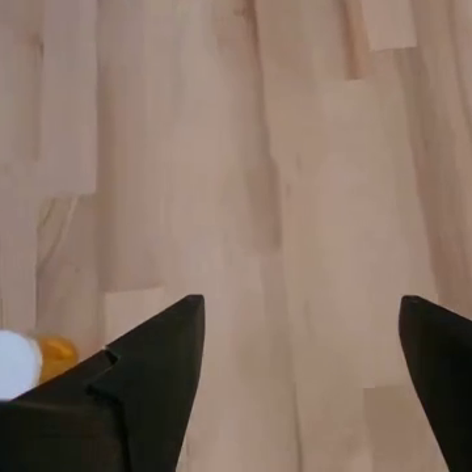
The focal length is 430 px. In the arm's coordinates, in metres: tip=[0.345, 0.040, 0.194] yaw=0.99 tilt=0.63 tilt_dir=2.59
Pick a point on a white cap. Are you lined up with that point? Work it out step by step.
White cap: at (0, 362)
Going straight down, the gripper lands at: (289, 340)
Offset right in the picture ≈ -0.163 m
Offset up in the picture ≈ -0.015 m
Picture right, in the arm's axes = (cos(yaw), sin(yaw)) = (cos(0.99), sin(0.99)) = (0.549, 0.836)
Picture up, in the arm's axes = (-sin(yaw), cos(yaw)) = (-0.836, 0.549)
Move = offset right * picture right + offset up * picture up = -0.163 * (0.549, 0.836) + (-0.015) * (-0.836, 0.549) = (-0.077, -0.145) m
Target = tip + move = (0.345, 0.040) + (-0.077, -0.145) = (0.268, -0.105) m
Distance to move = sqrt((-0.077)^2 + (-0.145)^2) = 0.164 m
Lined up (within 0.02 m)? 0.164 >= 0.02, so no
